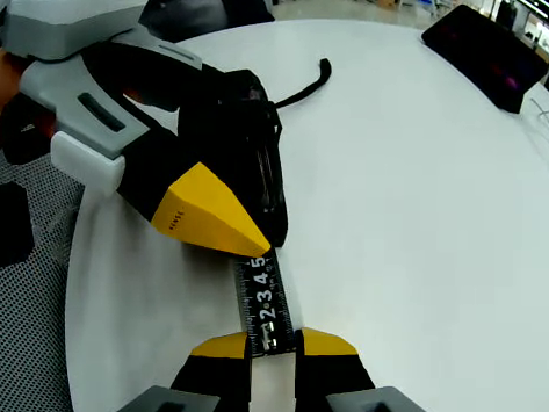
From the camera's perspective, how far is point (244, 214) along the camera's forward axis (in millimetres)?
104

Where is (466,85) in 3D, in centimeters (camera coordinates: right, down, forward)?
(27.9, -17.7, 24.5)

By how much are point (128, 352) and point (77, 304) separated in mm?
67

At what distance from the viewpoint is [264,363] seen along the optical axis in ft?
0.393

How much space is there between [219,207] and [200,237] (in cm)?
1.6

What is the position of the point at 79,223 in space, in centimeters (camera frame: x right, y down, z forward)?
(-18.8, 1.6, 18.3)

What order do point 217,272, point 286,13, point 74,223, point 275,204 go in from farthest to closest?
point 286,13, point 74,223, point 217,272, point 275,204

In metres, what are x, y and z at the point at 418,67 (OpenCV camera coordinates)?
(0.205, -0.198, 0.266)

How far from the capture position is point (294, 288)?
14.5 centimetres

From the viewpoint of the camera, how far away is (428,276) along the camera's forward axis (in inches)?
5.36

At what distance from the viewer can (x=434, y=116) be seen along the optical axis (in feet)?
0.683

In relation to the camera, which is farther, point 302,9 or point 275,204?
point 302,9

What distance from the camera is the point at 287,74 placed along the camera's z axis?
268mm

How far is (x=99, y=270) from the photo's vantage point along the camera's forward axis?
157 mm

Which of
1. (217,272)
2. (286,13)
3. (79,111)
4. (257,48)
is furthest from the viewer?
(286,13)

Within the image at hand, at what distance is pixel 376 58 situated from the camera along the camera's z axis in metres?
0.279

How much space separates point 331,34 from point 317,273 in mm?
394

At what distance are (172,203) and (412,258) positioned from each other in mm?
148

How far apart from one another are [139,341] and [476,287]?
0.778 feet

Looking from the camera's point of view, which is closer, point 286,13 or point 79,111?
point 79,111

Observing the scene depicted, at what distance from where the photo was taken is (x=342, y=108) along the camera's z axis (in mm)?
220

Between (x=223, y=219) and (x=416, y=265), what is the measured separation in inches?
5.04

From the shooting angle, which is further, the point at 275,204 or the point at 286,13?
the point at 286,13
